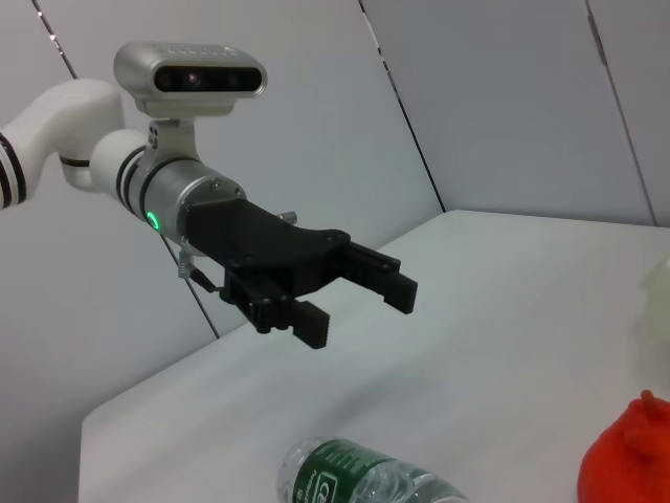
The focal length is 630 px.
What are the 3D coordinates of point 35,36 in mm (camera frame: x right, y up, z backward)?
(-354, 250, -737)

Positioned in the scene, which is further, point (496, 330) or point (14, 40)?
point (14, 40)

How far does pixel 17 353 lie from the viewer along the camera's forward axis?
0.78 meters

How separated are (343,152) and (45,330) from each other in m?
0.46

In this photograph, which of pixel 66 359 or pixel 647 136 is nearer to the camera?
pixel 647 136

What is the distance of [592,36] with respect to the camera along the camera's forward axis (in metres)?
0.59

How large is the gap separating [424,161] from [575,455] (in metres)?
0.64

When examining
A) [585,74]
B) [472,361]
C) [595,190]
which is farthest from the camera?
[595,190]

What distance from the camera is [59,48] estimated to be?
29.56 inches

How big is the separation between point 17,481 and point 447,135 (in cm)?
71.5

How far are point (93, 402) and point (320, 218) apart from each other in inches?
15.29

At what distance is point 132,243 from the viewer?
819mm

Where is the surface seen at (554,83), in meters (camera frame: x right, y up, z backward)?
(0.218, 0.174, -0.656)

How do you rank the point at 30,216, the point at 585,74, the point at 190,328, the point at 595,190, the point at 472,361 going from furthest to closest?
the point at 190,328 → the point at 30,216 → the point at 595,190 → the point at 585,74 → the point at 472,361

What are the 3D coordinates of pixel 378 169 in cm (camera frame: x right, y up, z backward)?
(5.4, 12.4, -93.8)

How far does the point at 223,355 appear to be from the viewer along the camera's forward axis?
804mm

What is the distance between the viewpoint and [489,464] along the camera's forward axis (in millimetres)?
409

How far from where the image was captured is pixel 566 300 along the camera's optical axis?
564 millimetres

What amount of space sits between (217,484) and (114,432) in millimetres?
248

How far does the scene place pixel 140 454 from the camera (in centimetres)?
64.0

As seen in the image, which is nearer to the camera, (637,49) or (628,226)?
(637,49)

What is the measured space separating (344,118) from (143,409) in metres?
0.47

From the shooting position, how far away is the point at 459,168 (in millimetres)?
893
